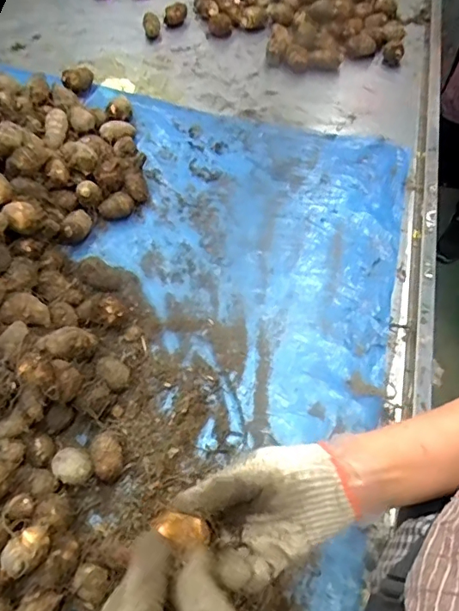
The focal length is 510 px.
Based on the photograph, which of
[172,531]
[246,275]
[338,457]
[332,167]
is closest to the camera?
[172,531]

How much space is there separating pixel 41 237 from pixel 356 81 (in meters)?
0.62

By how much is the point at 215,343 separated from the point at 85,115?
0.41 meters

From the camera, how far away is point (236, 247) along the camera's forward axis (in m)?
0.71

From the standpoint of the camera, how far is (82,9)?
1.01 meters

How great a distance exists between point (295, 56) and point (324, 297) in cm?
50.2

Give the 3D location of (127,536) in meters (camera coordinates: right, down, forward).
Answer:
(-0.095, 0.216, 0.475)

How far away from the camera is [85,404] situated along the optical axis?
0.55m

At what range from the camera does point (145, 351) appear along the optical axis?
0.62 metres

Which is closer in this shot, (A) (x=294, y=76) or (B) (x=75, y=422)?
(B) (x=75, y=422)

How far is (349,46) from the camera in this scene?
0.93 metres

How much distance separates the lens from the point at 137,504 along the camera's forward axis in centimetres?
51.9

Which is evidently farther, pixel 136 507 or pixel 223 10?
pixel 223 10

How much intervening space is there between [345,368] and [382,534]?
0.19 meters

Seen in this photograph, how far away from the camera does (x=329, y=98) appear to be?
0.89 metres

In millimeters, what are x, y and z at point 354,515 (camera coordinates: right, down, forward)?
(90, 151, 362)

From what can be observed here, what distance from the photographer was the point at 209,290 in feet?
2.22

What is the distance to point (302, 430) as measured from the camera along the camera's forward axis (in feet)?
1.86

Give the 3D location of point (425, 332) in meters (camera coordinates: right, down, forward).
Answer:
(0.238, 0.032, 0.612)

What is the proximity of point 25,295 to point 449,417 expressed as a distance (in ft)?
1.50

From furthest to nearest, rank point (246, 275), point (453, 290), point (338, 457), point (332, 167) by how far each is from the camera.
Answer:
1. point (453, 290)
2. point (332, 167)
3. point (246, 275)
4. point (338, 457)

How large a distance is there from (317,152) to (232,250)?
0.24 metres

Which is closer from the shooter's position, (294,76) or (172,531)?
(172,531)
